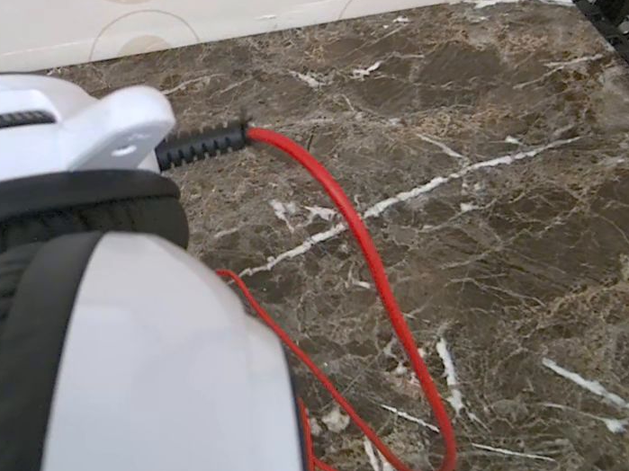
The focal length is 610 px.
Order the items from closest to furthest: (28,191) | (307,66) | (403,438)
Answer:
(28,191)
(403,438)
(307,66)

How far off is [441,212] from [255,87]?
16.6 centimetres

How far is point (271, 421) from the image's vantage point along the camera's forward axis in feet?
0.25

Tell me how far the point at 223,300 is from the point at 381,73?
449mm

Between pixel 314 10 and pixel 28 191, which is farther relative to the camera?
pixel 314 10

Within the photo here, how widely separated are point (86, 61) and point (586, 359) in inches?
16.01

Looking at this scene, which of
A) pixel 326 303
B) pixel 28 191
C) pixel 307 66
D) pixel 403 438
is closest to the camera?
pixel 28 191

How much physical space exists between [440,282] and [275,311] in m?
0.10

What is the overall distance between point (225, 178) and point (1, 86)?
0.32m

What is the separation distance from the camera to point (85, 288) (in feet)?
0.25

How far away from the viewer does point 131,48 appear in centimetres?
49.6

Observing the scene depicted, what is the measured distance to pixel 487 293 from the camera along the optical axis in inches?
16.39

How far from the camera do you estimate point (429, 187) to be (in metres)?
0.46

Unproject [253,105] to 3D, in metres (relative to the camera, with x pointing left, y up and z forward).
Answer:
(0.050, 0.097, 0.478)

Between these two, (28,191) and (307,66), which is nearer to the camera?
(28,191)

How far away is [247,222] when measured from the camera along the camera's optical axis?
0.42 m

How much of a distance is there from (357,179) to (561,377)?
16.1cm

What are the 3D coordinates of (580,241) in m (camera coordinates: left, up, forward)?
(-0.161, 0.000, 0.445)

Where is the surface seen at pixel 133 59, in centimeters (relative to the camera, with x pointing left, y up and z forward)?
(15.4, 14.1, 49.0)

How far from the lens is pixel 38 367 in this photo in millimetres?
67

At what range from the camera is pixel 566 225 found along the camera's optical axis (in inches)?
17.76

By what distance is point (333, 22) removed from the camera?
0.54 m

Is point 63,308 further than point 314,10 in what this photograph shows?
No
